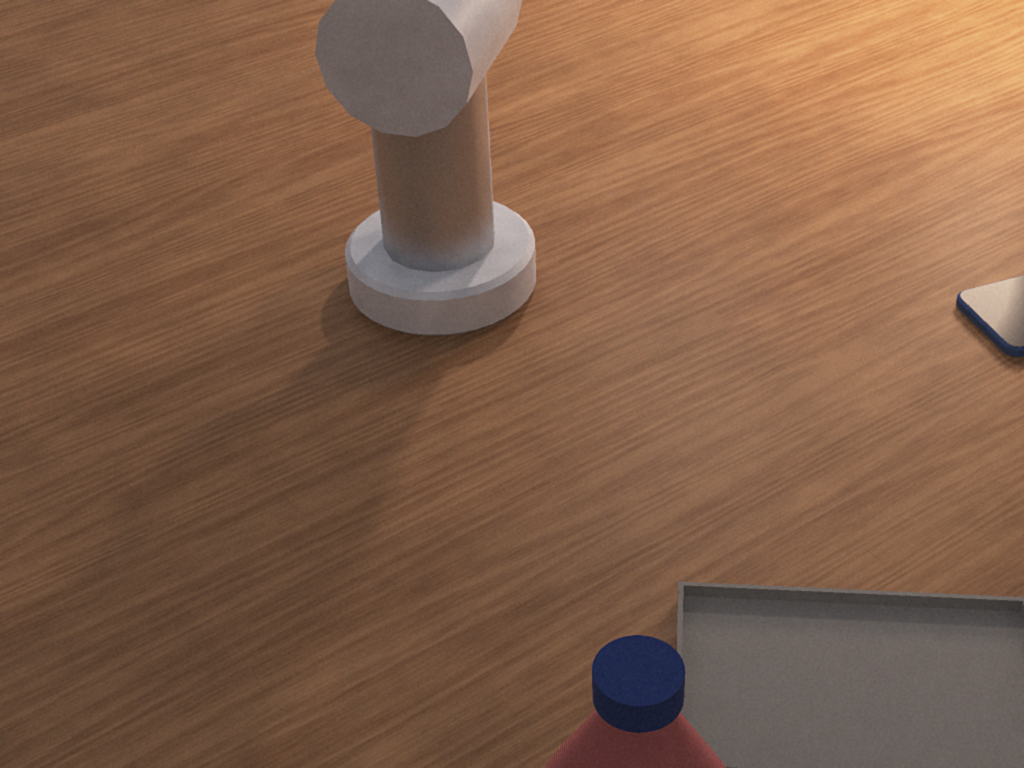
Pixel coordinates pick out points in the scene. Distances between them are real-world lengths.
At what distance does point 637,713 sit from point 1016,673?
354 mm

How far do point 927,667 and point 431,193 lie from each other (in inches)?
16.45

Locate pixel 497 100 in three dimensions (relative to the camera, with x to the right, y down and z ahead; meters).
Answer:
(-0.012, -0.230, 1.273)

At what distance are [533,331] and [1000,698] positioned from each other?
39.0cm

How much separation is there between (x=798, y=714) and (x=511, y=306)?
0.368 metres

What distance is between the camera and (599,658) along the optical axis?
50.9cm

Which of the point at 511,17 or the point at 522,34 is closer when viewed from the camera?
the point at 511,17

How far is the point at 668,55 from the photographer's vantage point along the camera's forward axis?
132.3cm

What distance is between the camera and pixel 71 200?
1175 millimetres

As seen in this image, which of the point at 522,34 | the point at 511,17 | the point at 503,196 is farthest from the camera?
the point at 522,34

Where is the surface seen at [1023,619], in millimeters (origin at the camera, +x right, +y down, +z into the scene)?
(262, 120, 802)

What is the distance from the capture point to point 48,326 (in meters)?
1.049

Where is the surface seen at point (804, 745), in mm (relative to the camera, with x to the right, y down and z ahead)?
(140, 172, 748)

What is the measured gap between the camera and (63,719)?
0.782 meters

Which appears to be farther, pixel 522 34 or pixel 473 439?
pixel 522 34

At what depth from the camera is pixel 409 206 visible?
39.05 inches

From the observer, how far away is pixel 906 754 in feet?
2.432

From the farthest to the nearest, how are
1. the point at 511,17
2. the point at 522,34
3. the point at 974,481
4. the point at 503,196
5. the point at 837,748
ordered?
the point at 522,34 > the point at 503,196 > the point at 511,17 > the point at 974,481 > the point at 837,748

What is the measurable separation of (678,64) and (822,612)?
0.628 m

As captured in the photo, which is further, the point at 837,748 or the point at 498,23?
the point at 498,23

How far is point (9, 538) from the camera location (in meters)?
0.887

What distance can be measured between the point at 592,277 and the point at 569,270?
0.059 ft

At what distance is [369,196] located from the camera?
1163 mm
